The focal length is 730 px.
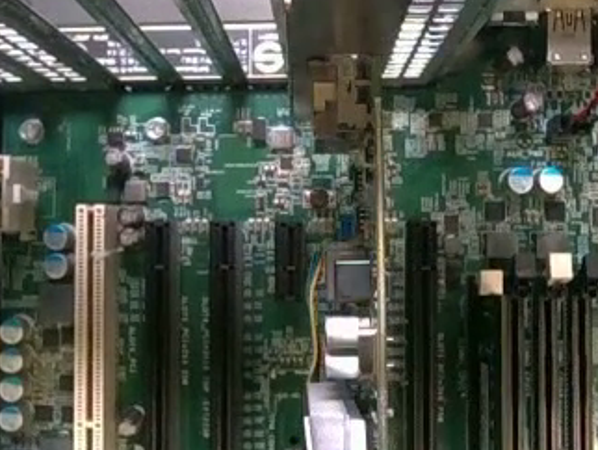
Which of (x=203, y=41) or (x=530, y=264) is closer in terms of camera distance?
(x=203, y=41)

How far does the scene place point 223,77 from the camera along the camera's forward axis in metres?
0.23

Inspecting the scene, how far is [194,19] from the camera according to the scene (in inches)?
6.63

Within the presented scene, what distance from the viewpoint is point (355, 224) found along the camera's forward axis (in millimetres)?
233

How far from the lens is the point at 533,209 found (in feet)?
0.76

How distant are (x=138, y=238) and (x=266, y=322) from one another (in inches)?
1.91

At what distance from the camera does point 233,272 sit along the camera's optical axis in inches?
8.94

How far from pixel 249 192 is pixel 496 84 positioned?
8.6 cm

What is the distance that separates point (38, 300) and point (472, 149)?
148 millimetres

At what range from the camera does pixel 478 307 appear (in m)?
0.23

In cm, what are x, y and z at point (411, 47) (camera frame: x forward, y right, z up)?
(18.7, 2.9, 4.5)

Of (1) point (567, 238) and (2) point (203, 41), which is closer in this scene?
(2) point (203, 41)

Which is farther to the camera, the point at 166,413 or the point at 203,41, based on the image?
the point at 166,413

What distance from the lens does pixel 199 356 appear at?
0.23 meters

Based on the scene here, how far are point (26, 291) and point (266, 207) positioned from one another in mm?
83

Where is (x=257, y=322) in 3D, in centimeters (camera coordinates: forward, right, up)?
(23.5, -1.3, -3.1)

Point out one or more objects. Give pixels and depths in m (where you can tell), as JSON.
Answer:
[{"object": "gpu", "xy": [377, 263]}, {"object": "green motherboard", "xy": [242, 142], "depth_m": 0.236}]

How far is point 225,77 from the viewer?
0.23 m
